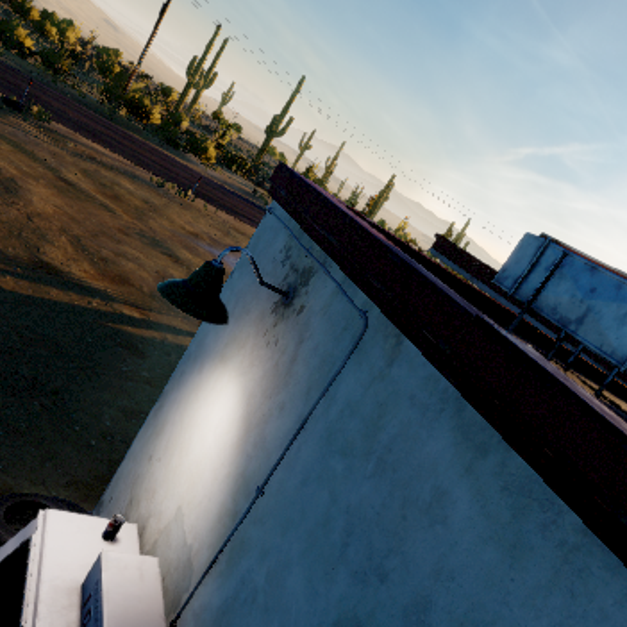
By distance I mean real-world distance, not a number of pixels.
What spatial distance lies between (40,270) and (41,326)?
7.78 ft

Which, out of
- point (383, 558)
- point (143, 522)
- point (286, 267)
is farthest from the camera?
point (143, 522)

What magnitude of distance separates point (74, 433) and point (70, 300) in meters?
4.26

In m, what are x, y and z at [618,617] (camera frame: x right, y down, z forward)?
(0.79, 0.79, 1.32)

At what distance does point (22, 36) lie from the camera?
3573cm

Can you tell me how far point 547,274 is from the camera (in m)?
3.29

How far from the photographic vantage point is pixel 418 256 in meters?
5.05

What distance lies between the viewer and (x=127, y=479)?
197 inches

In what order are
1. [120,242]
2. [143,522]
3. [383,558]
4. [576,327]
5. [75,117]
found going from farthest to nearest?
[75,117] > [120,242] > [143,522] > [576,327] > [383,558]

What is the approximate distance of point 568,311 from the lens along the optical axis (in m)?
3.08

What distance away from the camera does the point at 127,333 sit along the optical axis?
38.0 ft

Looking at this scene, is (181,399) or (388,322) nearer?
(388,322)

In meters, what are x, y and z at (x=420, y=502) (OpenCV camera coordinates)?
(0.41, 0.72, 2.08)

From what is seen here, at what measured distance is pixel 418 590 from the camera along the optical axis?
192 cm

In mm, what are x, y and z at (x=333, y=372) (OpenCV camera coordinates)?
(116, 314, 2975)

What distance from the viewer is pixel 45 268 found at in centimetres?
1231

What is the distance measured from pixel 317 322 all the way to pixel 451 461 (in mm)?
1473

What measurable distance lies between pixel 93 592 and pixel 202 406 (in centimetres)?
136

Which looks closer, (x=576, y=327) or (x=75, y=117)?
(x=576, y=327)

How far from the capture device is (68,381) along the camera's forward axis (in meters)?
9.03

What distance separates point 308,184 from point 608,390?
4802 mm

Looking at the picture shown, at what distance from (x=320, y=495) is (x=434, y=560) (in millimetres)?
819

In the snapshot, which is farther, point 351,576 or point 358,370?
point 358,370
